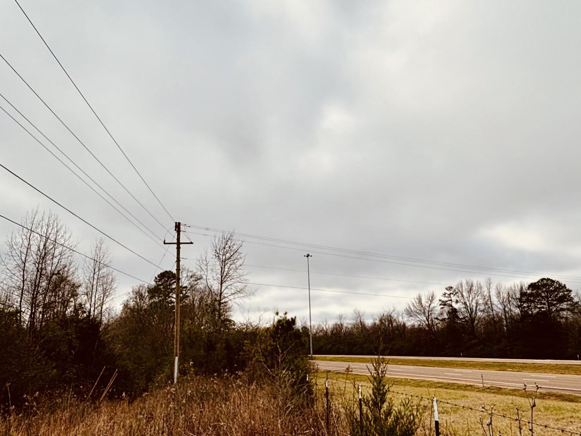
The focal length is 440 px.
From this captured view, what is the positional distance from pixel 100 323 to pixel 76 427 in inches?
510

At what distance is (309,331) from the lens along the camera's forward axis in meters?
20.3

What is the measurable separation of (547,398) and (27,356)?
1733 centimetres

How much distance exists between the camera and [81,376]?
17.5 m

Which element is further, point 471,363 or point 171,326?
point 471,363

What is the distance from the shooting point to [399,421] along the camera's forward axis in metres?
4.93

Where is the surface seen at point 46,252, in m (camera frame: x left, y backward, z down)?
(11.87, -21.22, 1.80)

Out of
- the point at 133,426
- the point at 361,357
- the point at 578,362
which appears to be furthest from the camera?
the point at 361,357

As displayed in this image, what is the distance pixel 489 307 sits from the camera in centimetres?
5336

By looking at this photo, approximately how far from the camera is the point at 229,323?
76.0 feet

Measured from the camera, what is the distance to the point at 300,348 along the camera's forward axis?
12.6 m

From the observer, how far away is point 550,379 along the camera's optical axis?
20.8 metres

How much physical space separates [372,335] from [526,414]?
39.4m

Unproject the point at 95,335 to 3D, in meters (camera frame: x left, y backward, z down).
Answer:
(8.50, -19.06, 5.24)

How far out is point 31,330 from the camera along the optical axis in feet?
59.6

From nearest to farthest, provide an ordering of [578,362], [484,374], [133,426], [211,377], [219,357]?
[133,426] → [211,377] → [219,357] → [484,374] → [578,362]

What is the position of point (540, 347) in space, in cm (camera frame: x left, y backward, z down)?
(-2271, -4045, 1205)

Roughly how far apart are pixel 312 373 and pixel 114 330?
678 inches

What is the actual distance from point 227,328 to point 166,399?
12070 mm

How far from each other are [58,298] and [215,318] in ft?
25.9

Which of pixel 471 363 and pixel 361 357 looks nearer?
pixel 471 363

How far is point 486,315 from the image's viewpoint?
2027 inches

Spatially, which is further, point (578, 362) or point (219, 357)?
point (578, 362)
